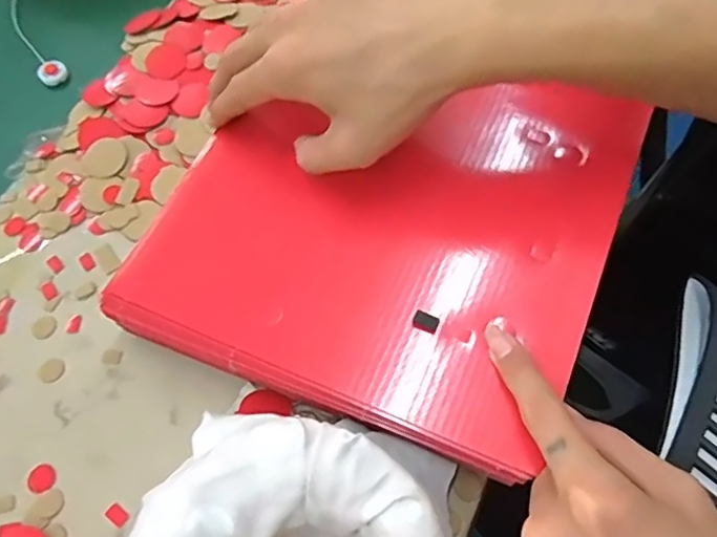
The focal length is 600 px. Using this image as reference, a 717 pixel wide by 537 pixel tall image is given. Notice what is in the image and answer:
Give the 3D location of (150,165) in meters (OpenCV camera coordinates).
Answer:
(-0.133, -0.066, 0.383)

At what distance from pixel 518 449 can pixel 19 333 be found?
0.916 feet

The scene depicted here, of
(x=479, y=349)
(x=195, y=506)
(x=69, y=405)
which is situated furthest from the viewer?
(x=69, y=405)

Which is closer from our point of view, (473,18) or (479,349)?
(473,18)

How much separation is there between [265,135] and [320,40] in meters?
0.09

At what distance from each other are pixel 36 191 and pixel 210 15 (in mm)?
176

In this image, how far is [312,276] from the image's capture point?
30.2 cm

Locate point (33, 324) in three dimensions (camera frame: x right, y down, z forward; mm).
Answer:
(-187, 32, 344)

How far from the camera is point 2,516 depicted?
0.965 feet

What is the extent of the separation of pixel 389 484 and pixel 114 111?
306mm

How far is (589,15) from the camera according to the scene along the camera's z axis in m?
0.24

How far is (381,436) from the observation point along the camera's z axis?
27.7cm

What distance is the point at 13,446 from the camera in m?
0.31

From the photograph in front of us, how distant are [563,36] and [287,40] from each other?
0.388 feet

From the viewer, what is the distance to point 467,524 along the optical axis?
11.17 inches

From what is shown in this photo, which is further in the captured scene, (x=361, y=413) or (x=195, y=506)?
(x=361, y=413)

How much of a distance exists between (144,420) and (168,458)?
0.084ft

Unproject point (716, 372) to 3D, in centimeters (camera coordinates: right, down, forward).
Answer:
(16.3, 4.8, 27.3)

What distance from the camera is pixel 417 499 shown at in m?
0.23

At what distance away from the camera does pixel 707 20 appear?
0.771ft

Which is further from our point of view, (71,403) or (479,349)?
(71,403)

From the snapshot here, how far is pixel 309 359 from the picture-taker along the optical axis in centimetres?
28.2

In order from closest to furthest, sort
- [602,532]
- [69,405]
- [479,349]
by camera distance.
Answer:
[602,532] → [479,349] → [69,405]
